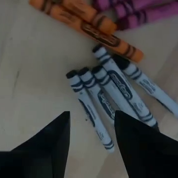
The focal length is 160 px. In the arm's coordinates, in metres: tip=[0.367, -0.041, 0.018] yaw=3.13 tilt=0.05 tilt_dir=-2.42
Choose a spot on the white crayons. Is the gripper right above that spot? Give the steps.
White crayons: pixel (115, 96)
Where the gripper would land: (89, 106)
Error right in the picture ≈ 0.020 m
Error up in the picture ≈ 0.008 m
Picture right, in the arm's axes = (cos(yaw), sin(yaw)) = (cos(3.13), sin(3.13)) = (-1.000, 0.012)
Picture up, in the arm's axes = (-sin(yaw), cos(yaw)) = (-0.012, -1.000)
Move = error right × picture right + error up × picture up = 0.020 × (-1.000, 0.012) + 0.008 × (-0.012, -1.000) = (-0.020, -0.008) m
Target = tip + move = (0.367, -0.041) + (-0.020, -0.008) = (0.347, -0.049) m
Distance to move = √((-0.020)² + (-0.008)²) = 0.022 m
Lined up (within 0.02 m)? 0.022 ≥ 0.02, so no
